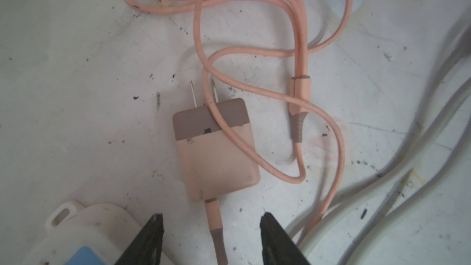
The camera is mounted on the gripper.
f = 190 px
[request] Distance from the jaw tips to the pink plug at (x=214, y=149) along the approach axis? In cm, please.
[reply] about 1.9 cm
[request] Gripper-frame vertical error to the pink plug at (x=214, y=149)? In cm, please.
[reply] up by 3.1 cm
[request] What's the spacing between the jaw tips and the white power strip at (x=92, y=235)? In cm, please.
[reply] about 5.7 cm
